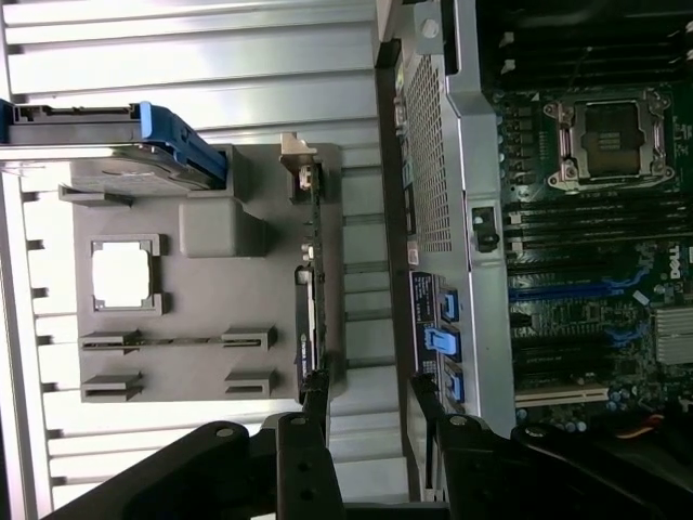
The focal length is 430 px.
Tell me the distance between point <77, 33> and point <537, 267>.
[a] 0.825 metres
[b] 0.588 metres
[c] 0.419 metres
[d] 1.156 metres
c
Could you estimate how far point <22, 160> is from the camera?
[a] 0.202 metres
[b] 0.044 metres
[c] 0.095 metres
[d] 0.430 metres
a
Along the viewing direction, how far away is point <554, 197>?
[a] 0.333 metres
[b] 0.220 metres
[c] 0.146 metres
a
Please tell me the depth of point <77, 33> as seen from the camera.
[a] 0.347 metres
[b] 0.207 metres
a
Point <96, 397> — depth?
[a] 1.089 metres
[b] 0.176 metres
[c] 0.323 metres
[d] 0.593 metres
c
